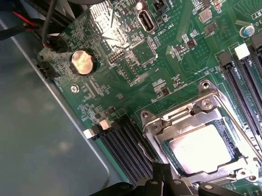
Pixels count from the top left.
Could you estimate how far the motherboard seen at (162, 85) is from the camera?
15.0 centimeters or so.

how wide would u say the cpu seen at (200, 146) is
About 4.3 centimeters, judging by the image.

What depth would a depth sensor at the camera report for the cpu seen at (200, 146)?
Estimated at 15.4 centimeters.

